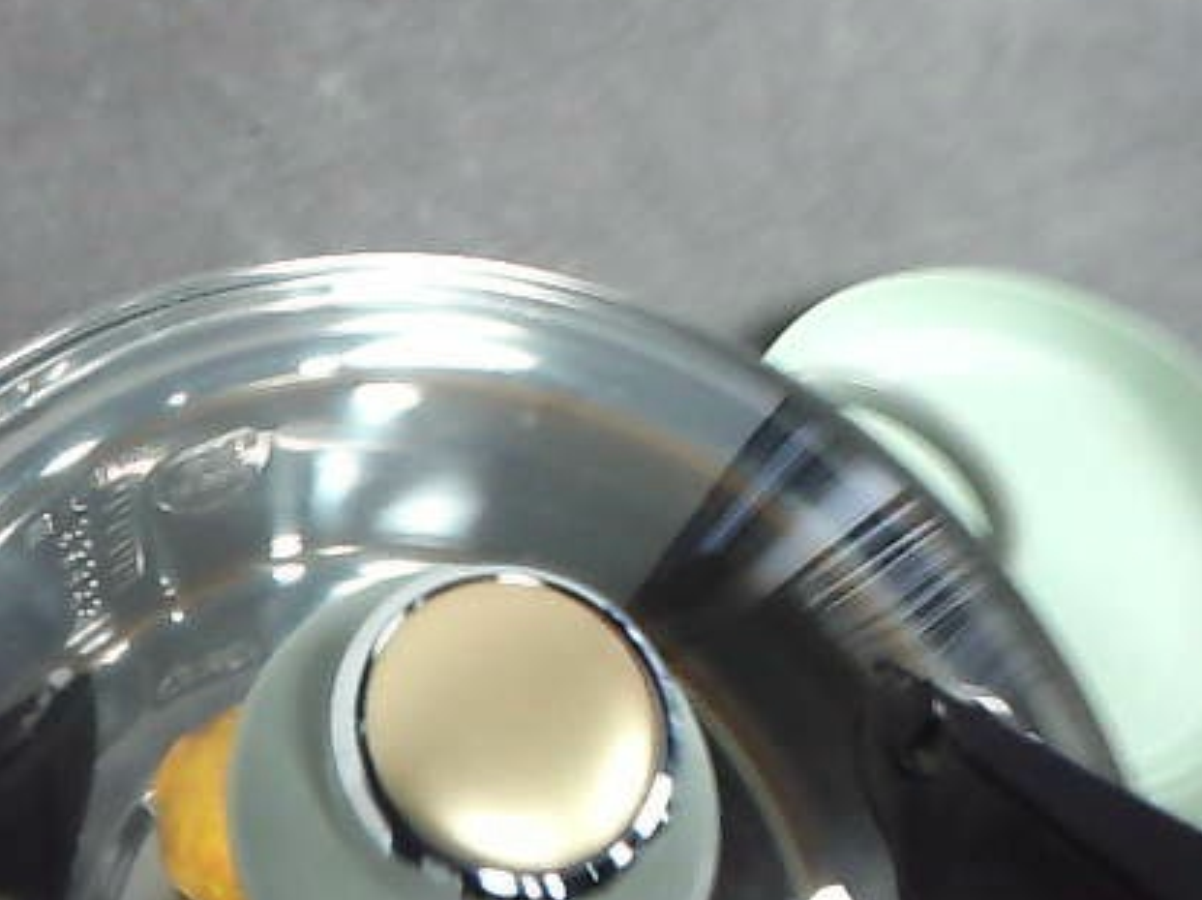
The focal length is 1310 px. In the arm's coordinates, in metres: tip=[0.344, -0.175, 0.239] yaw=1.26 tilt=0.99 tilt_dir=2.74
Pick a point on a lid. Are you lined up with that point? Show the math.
Lid: pixel (222, 480)
Going straight down, the gripper lands at: (443, 832)
Gap right in the image: about -0.040 m
Gap up in the image: about 0.103 m
Image right, in the arm's axes = (cos(yaw), sin(yaw)) = (cos(1.26), sin(1.26)) = (0.306, 0.952)
Image up, in the arm's axes = (-sin(yaw), cos(yaw)) = (-0.952, 0.306)
Move = gap right * image right + gap up * image up = -0.040 * (0.306, 0.952) + 0.103 * (-0.952, 0.306) = (-0.110, -0.007) m
New position = tip + move = (0.344, -0.175) + (-0.110, -0.007) = (0.234, -0.182) m
Distance to move = sqrt((-0.110)^2 + (-0.007)^2) = 0.110 m
Lined up (within 0.02 m)? 0.110 >= 0.02, so no
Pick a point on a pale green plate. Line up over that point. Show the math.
Pale green plate: pixel (1133, 489)
Going straight down, the gripper lands at: (443, 832)
Gap right in the image: about 0.253 m
Gap up in the image: about 0.198 m
Image right, in the arm's axes = (cos(yaw), sin(yaw)) = (cos(1.26), sin(1.26)) = (0.306, 0.952)
Image up, in the arm's axes = (-sin(yaw), cos(yaw)) = (-0.952, 0.306)
Move = gap right * image right + gap up * image up = 0.253 * (0.306, 0.952) + 0.198 * (-0.952, 0.306) = (-0.111, 0.301) m
New position = tip + move = (0.344, -0.175) + (-0.111, 0.301) = (0.233, 0.126) m
Distance to move = sqrt((-0.111)^2 + 0.301^2) = 0.321 m
Lined up to begin with (within 0.02 m)? 0.321 >= 0.02, so no
